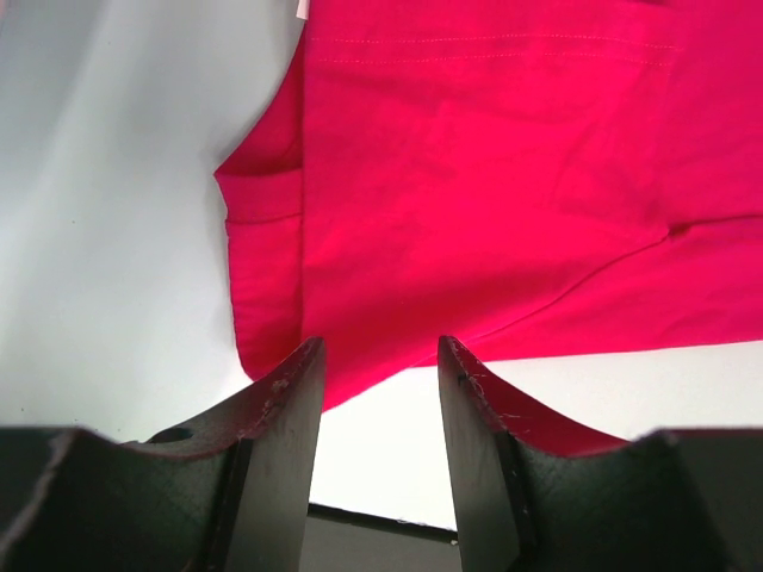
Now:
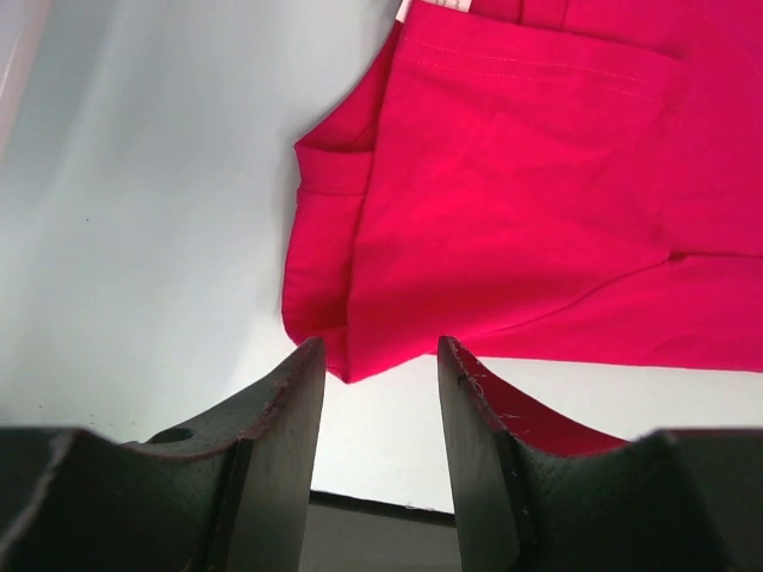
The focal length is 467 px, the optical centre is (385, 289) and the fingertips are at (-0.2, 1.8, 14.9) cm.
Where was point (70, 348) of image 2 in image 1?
[54, 352]
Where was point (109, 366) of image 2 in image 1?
[93, 372]
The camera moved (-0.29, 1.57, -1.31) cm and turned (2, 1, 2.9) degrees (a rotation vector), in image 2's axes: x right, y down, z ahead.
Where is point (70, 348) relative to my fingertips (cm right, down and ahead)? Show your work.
Same point in image 1: (54, 352)
Lens distortion: small
With the camera's turn undone = (54, 352) rotated by (-2, -1, -2.9) degrees = (44, 387)
Disparity in y = 387 − 348 = 39 px
Pixels from centre = 387 − 289 = 98 px
Depth = (focal length × move down − pixels from centre × move ahead) ÷ disparity = (467 × 1.57 − 98 × (-1.31)) ÷ 39 = (733.19 − (-128.38)) ÷ 39 = 861.57 ÷ 39 = 22.1 cm
Right of the camera ≈ -15.1 cm
Down from the camera ≈ 2.8 cm
From the fingertips = (right, down, depth) − fingertips = (-15.1, 2.8, 22.1) − (-0.2, 1.8, 14.9) = (-14.9, 1.0, 7.2) cm
Is that point where the fingertips would close? no
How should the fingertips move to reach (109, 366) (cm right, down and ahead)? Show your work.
Same point in image 1: (93, 372)
Lens distortion: small
With the camera's turn undone = (93, 372) rotated by (-2, -1, -2.9) degrees = (84, 405)
Disparity in y = 405 − 366 = 39 px
Pixels from centre = 405 − 289 = 116 px
Depth = (focal length × move down − pixels from centre × move ahead) ÷ disparity = (467 × 1.57 − 116 × (-1.31)) ÷ 39 = (733.19 − (-151.96)) ÷ 39 = 885.15 ÷ 39 = 22.7 cm
Right of the camera ≈ -13.6 cm
Down from the camera ≈ 3.8 cm
From the fingertips = (right, down, depth) − fingertips = (-13.6, 3.8, 22.7) − (-0.2, 1.8, 14.9) = (-13.4, 2.0, 7.8) cm
Is that point where the fingertips would close? no
